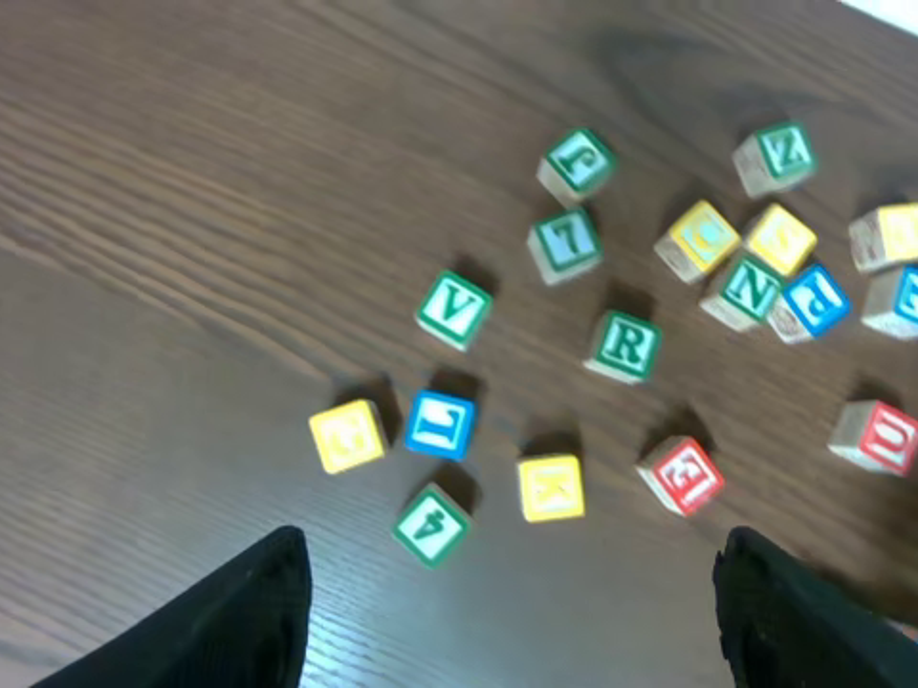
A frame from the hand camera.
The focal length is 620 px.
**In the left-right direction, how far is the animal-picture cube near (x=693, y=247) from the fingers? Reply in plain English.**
My estimate is 10.1 cm right.

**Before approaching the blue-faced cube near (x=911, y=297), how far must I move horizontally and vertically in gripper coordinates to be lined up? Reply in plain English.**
Shift 22.5 cm right and 5.6 cm down.

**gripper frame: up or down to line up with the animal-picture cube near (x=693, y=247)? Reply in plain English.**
Shift down.

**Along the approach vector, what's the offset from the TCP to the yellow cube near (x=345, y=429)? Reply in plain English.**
Estimated 19.2 cm.

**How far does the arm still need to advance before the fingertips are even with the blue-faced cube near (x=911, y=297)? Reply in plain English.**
Around 25.1 cm forward.

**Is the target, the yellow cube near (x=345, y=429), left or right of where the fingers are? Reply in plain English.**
Left, no doubt.

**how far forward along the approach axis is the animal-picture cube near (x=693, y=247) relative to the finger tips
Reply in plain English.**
About 25.8 cm.

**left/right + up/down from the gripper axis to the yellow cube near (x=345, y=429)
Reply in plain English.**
Move 8.3 cm left and 10.5 cm down.

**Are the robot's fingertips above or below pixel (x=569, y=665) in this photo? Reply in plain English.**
In the photo, the robot's fingertips are above pixel (x=569, y=665).

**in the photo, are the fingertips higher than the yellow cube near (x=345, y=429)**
No.

